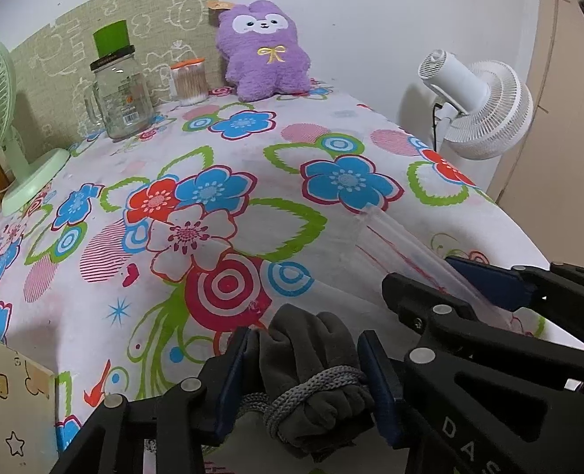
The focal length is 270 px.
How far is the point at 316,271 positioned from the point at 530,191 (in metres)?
1.141

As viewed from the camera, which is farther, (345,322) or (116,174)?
(116,174)

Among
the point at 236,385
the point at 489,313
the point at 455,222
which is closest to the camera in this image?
the point at 236,385

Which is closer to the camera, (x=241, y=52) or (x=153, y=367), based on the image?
(x=153, y=367)

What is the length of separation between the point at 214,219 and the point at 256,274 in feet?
0.197

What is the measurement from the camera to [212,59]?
0.424 metres

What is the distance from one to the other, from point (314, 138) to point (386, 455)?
0.890 ft

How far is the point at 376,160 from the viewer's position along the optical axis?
0.236 m

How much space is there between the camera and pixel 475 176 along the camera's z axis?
37.11 inches

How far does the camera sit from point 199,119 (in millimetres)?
339

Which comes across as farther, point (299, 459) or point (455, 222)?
point (455, 222)

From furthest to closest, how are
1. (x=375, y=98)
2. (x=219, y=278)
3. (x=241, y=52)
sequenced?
(x=375, y=98) > (x=241, y=52) > (x=219, y=278)

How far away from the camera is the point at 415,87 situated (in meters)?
0.603

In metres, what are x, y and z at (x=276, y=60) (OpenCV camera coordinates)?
(-0.026, -0.268, 0.348)

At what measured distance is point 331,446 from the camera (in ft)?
0.235

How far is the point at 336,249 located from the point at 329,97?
1.008 ft

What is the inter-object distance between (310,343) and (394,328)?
5.4cm

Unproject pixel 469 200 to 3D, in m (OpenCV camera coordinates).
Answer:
(0.152, -0.036, 0.196)

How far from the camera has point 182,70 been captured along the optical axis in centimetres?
34.7

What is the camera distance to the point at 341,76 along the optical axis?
53.7 centimetres

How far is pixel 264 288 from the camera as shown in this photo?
5.80 inches

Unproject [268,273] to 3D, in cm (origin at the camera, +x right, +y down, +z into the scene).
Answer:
(-1.3, 2.1, 15.3)

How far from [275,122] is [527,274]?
0.967 feet
